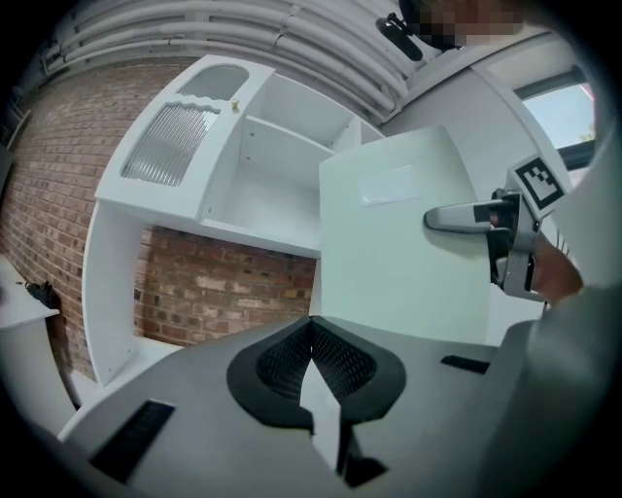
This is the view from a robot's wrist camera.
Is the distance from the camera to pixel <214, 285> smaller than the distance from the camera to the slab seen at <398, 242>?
No.
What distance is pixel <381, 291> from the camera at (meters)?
0.184 meters.
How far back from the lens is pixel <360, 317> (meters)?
0.199 meters.
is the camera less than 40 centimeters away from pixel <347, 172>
Yes.
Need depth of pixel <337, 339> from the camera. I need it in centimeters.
7.3 centimeters.
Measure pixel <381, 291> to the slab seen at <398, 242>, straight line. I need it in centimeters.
6.9 centimeters.
